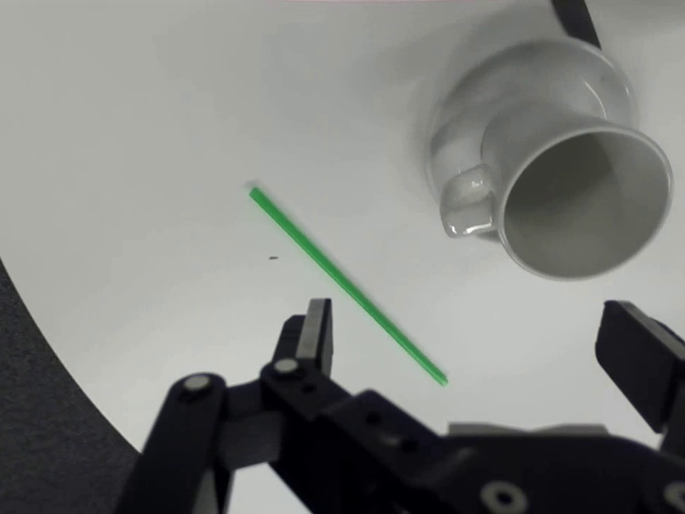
Which is further into the scene, the point at (600, 215) or the nearby green stick at (349, 285)?
A: the nearby green stick at (349, 285)
B: the point at (600, 215)
Answer: A
the depth at the bench at (132, 108)?
A: 0.169 metres
B: 0.345 metres
Answer: B
What's the depth to the point at (566, 233)?
A: 0.563 metres
B: 0.296 metres
Answer: B
Is distance camera to the cup at (574, 195) smaller than 0.65 metres?
A: Yes
B: No
Answer: A
Can you tell how far the point at (242, 28) is from the camera?
A: 0.159 metres
B: 0.080 metres
C: 0.316 metres
D: 0.628 metres
Answer: C
Report the depth value at the point at (312, 115).
A: 0.341 metres
B: 0.551 metres
Answer: A
Camera-to-point at (261, 173) range?
A: 0.124 metres
B: 0.363 metres
C: 0.212 metres
D: 0.623 metres
Answer: B
The bench at (132, 108) from the cup at (574, 195), distance?
A: 0.104 metres
B: 0.178 metres
C: 0.304 metres
Answer: C
